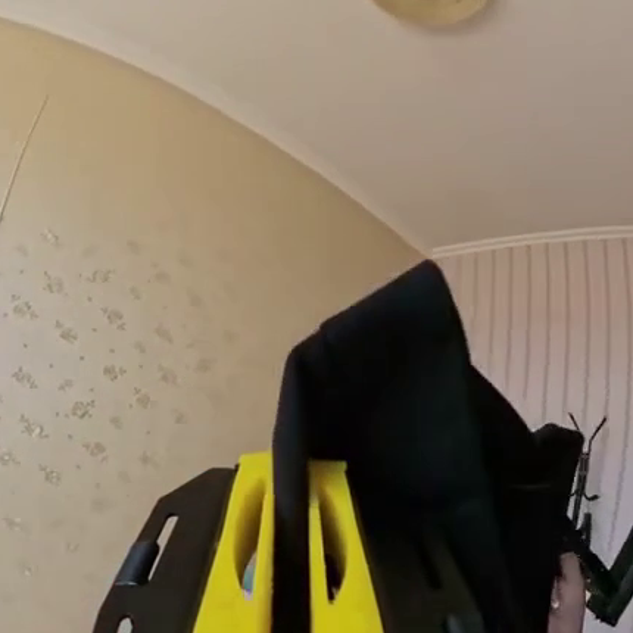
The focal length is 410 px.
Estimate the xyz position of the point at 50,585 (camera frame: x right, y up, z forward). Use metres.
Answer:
(-1.126, -1.016, 1.218)

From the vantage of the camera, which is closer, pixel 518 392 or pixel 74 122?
pixel 74 122

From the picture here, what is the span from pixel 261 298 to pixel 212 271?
0.323 metres

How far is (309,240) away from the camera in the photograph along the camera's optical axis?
2.591 metres

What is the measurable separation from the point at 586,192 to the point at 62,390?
10.346 ft

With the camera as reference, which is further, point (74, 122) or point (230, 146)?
point (230, 146)

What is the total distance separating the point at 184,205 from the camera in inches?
78.57

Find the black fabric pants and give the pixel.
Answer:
(408, 405)

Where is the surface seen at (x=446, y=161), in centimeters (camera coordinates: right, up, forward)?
(80.8, 102.6, 257.4)

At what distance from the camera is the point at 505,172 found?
2536 millimetres

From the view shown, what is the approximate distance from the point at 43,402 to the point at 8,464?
0.926 feet

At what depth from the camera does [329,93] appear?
7.250 feet

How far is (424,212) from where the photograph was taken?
10.389ft

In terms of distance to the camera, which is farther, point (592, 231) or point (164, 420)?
point (592, 231)

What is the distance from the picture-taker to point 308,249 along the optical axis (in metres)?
2.571

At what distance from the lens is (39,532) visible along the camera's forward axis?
1.256m

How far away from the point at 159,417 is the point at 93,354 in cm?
41.6

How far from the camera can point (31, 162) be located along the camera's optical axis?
1.484 m
